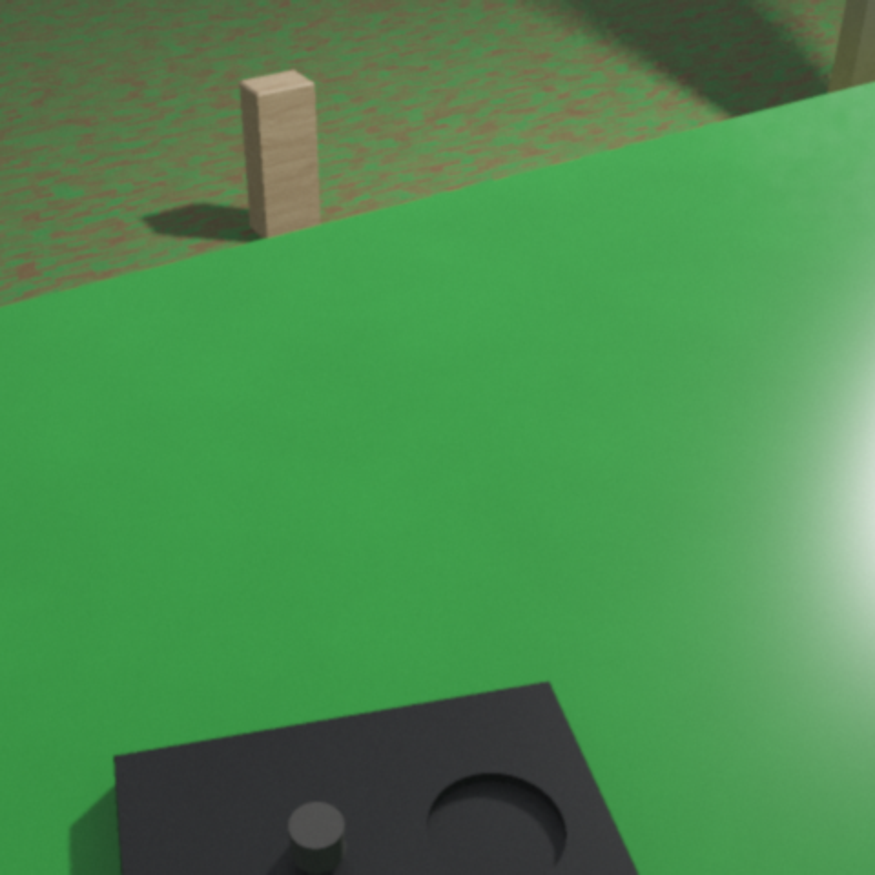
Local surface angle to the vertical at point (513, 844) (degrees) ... 90 deg
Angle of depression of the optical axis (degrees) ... 35 deg
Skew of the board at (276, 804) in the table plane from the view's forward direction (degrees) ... 74 deg
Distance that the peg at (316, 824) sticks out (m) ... 0.008 meters
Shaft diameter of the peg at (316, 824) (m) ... 0.012 meters
